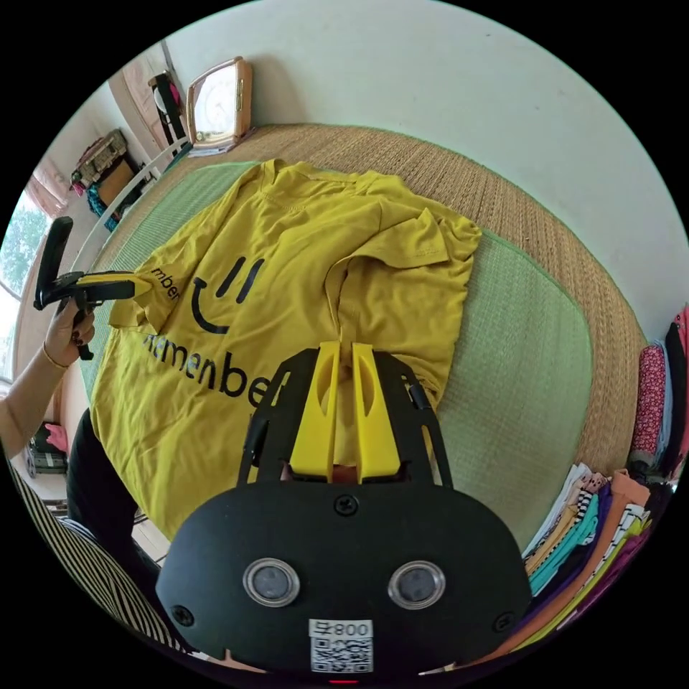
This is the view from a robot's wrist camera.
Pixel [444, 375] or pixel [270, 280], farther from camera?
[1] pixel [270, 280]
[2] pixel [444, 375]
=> 1
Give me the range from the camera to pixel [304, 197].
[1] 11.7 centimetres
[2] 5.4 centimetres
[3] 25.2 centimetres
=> 3
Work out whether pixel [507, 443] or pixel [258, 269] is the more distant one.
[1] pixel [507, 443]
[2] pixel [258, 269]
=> 2
